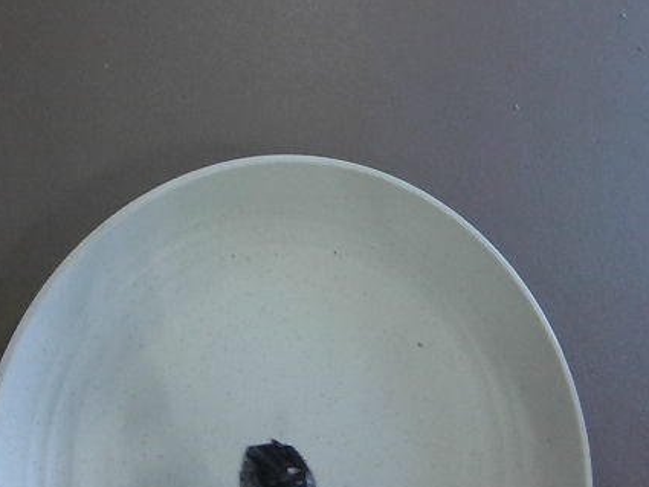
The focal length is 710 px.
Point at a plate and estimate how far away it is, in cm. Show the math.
Position in the image: (300, 301)
Endpoints: (9, 345), (558, 345)
Span in the image = 558 - 9 = 549 px
Actual span: about 18.6 cm
Depth = focal length * actual span / span in the image = 710 * 18.6 / 549 = 24.1 cm
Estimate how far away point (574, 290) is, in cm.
29.6
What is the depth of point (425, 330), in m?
0.267
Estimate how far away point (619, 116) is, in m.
0.331
